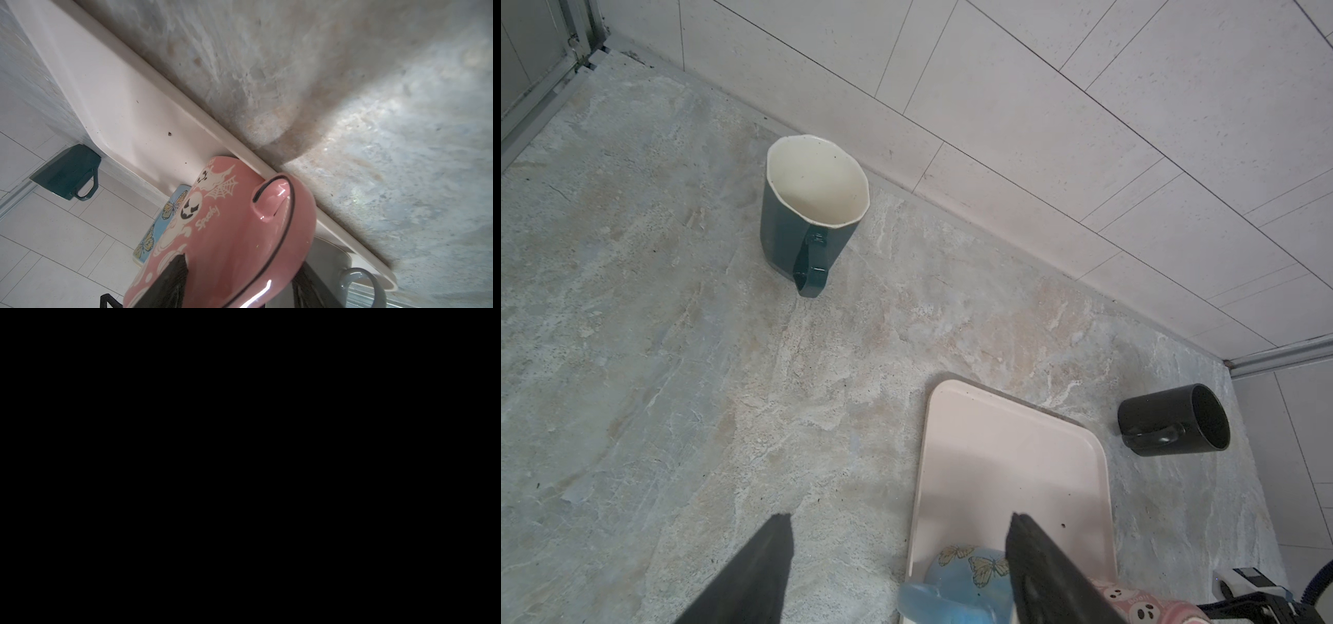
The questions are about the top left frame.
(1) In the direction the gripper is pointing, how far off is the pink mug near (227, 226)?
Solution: about 12 mm
